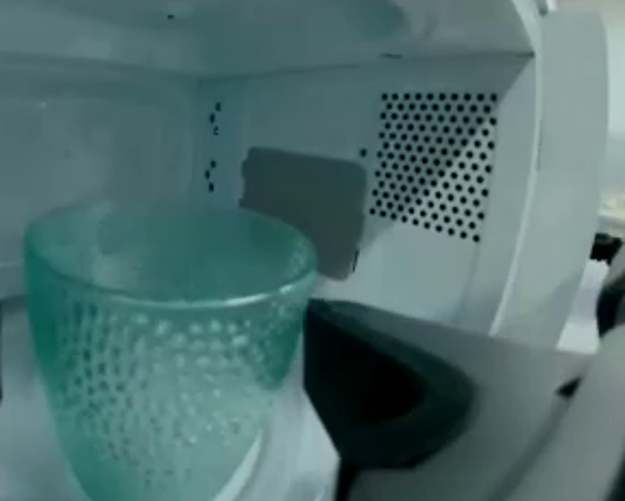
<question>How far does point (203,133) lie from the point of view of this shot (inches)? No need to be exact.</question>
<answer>Roughly 11 inches</answer>
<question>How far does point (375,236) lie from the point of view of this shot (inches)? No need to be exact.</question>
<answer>Roughly 7 inches</answer>
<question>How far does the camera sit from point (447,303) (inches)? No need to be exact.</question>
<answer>Roughly 7 inches</answer>
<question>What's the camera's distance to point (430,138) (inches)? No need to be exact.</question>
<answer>Roughly 6 inches</answer>
